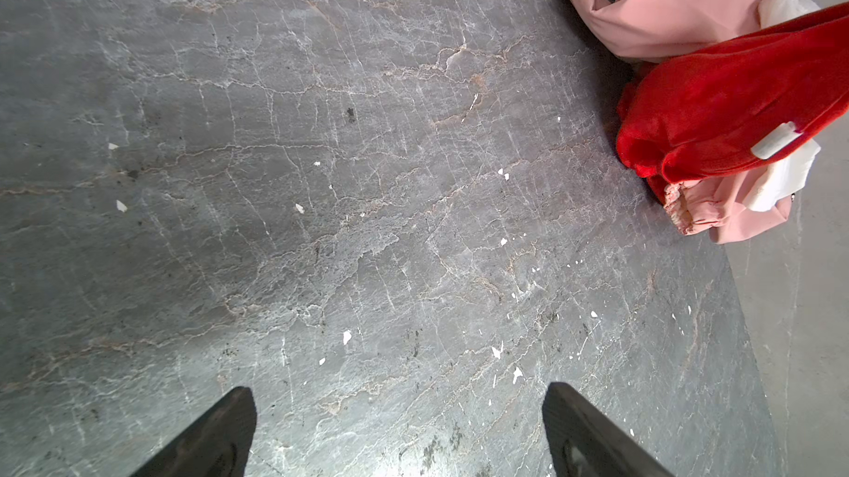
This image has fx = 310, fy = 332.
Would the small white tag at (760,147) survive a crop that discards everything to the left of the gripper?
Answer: yes
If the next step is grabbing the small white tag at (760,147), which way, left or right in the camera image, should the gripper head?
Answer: right
